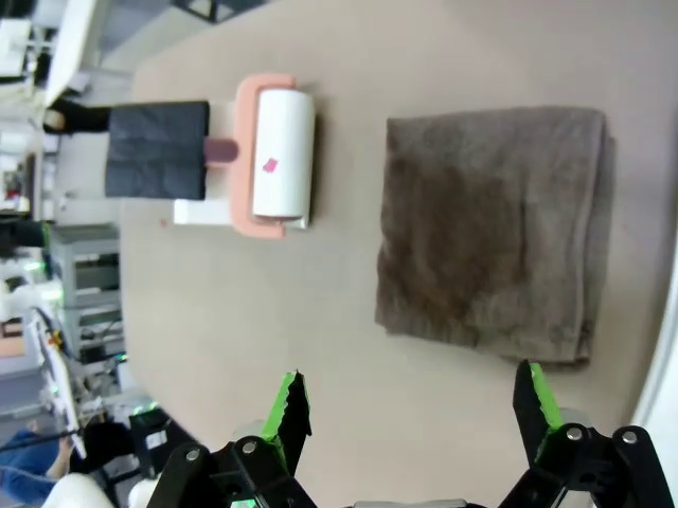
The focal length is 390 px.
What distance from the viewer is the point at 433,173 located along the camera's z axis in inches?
9.97

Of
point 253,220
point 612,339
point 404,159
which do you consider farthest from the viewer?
point 253,220

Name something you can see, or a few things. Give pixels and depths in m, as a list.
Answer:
- cloth [493,234]: 0.231 m

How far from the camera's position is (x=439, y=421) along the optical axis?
277mm

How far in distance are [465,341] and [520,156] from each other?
4.88 inches

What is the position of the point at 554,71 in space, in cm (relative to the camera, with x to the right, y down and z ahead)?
(14.4, -12.7, 20.1)

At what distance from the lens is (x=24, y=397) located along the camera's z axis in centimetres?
333.5

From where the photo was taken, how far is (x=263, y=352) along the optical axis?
15.70 inches

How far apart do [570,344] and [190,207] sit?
298 mm

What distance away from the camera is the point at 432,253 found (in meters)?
0.26

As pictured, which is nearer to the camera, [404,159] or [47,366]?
[404,159]

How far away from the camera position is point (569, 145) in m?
0.19

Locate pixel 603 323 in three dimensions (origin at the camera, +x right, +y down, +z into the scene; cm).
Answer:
(16.8, 3.6, 19.9)

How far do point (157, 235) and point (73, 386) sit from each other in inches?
67.47

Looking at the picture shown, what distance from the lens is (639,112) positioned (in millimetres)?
170

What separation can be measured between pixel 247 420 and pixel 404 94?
0.39 m

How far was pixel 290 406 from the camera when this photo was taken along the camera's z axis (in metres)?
0.11
